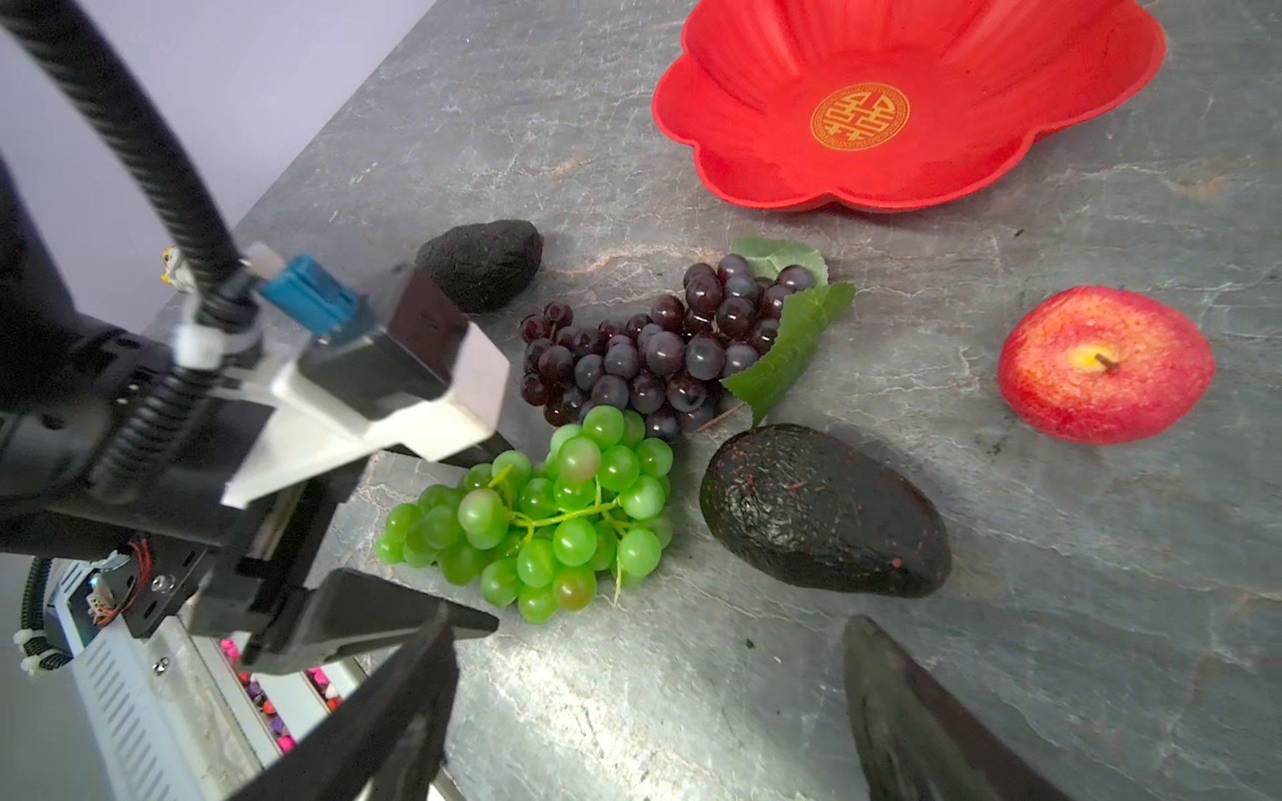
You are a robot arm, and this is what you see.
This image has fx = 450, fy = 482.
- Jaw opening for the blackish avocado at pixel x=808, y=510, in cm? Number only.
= 5.1
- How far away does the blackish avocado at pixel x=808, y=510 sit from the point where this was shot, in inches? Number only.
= 6.3
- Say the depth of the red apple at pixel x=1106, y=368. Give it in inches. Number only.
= 6.1
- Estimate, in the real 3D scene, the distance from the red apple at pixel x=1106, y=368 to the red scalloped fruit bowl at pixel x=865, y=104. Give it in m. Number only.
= 0.223
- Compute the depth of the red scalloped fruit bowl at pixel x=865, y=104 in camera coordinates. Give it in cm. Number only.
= 29.9
